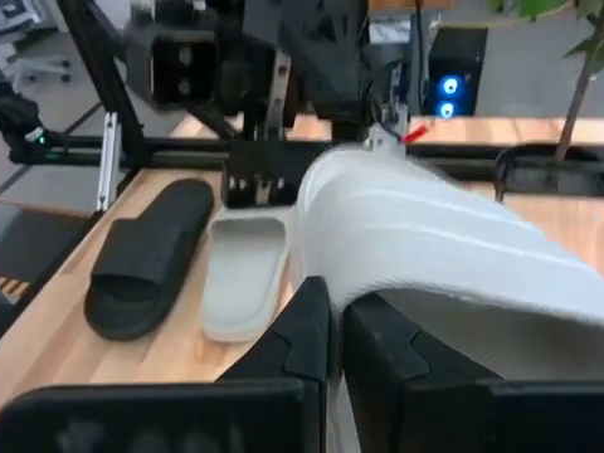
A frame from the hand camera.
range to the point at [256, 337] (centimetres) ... 43.2
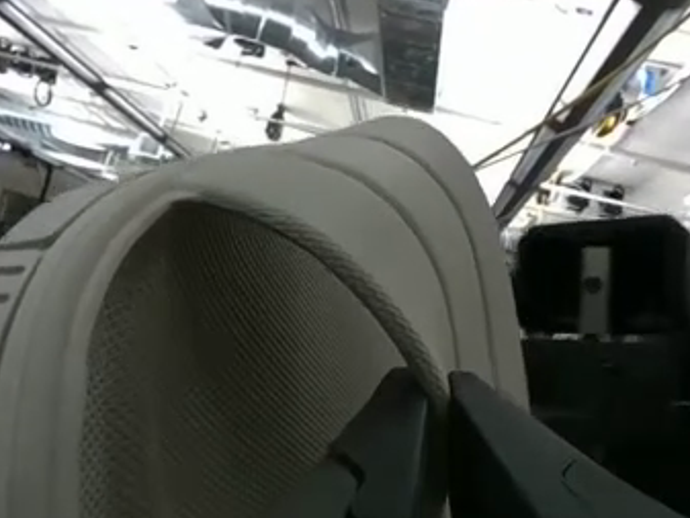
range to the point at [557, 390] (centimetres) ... 19.7
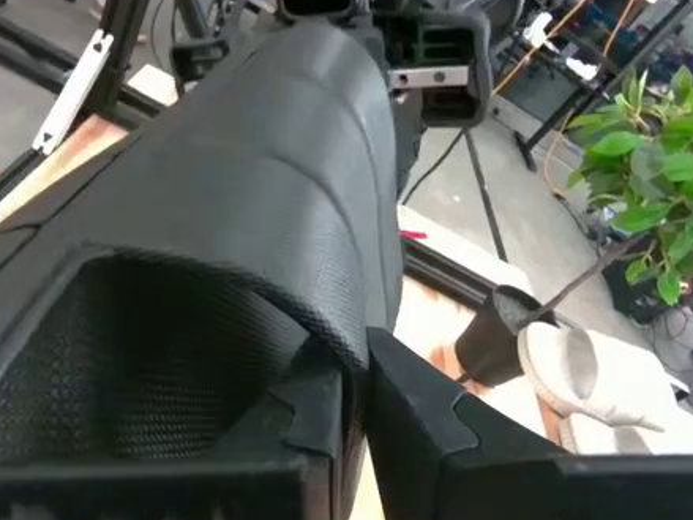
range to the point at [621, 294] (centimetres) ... 360.7
